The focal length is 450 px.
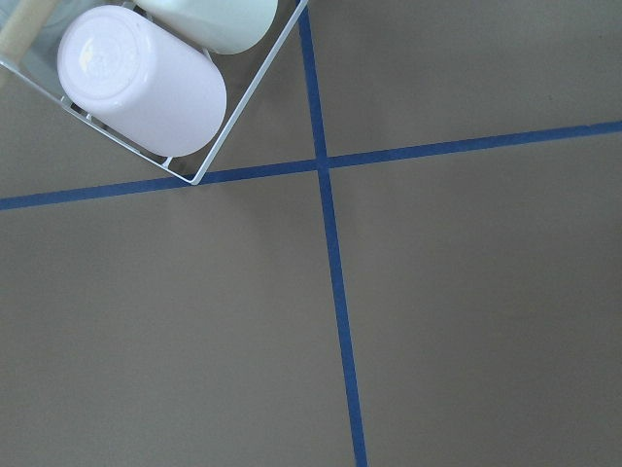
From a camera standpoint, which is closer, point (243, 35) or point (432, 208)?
point (243, 35)

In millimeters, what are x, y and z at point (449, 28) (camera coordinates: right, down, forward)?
(122, -183, 398)

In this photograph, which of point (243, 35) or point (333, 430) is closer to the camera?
point (243, 35)

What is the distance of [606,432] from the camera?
0.381m

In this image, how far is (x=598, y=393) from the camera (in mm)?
383

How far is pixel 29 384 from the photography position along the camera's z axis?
0.384m

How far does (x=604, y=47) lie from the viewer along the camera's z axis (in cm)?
39.7

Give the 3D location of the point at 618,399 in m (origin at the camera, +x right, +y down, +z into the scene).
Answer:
(0.261, 0.139, 0.382)

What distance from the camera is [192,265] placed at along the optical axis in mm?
388

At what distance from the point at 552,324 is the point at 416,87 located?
23.5cm

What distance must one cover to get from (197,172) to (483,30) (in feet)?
0.915

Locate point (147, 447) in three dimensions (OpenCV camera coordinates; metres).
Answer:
(-0.139, 0.178, 0.381)

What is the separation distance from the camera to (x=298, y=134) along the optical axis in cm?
39.4

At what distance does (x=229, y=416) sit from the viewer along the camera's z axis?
1.255ft

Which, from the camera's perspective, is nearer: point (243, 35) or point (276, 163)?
point (243, 35)

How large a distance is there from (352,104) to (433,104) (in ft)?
0.234

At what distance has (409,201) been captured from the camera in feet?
1.282

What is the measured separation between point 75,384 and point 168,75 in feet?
0.933

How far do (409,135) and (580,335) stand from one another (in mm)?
225

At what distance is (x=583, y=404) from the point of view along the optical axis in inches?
15.04

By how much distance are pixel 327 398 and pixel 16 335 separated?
0.891 ft
